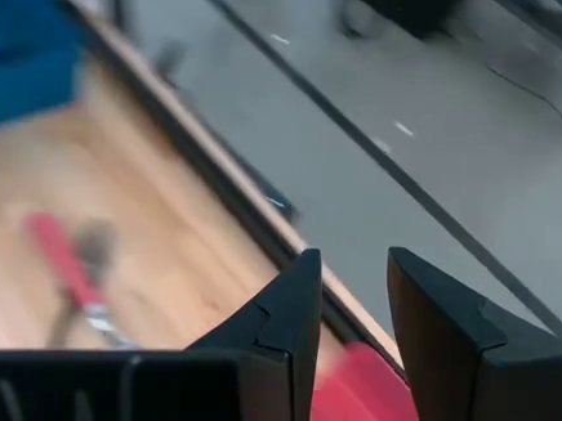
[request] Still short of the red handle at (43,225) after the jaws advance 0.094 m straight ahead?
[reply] Yes
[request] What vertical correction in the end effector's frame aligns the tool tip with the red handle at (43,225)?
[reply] Down 0.088 m
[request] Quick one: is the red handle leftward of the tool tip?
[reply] Yes
